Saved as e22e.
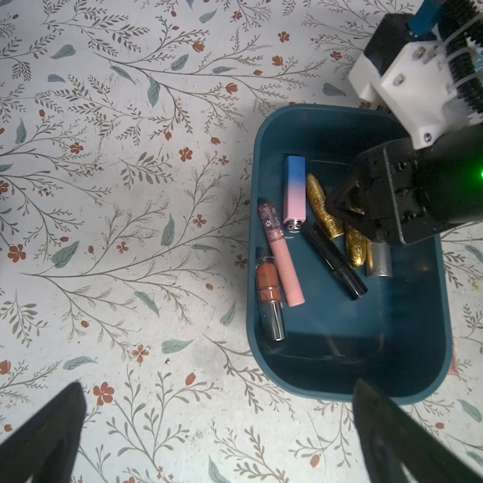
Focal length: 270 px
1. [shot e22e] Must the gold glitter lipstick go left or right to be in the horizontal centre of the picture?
left
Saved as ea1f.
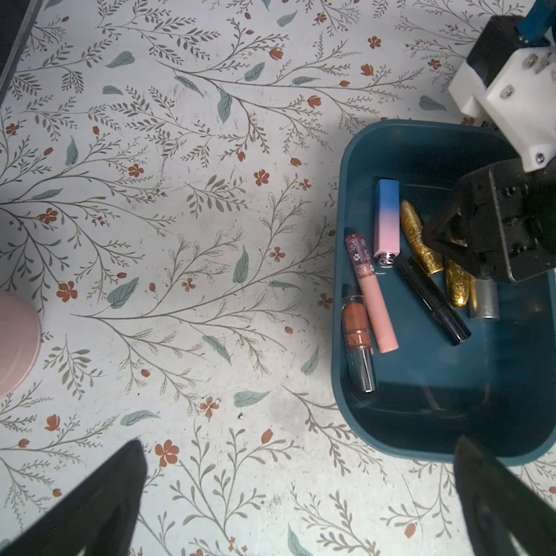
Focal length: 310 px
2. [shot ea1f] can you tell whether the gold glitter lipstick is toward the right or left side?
right
